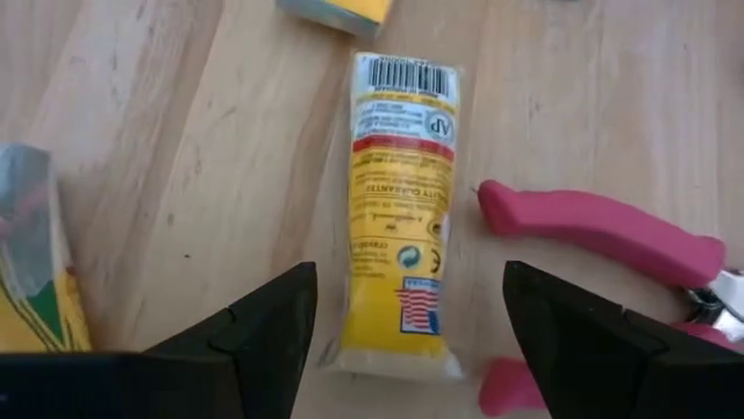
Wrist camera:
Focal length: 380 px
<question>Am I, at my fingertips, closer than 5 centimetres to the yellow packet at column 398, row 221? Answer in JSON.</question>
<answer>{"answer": true}</answer>
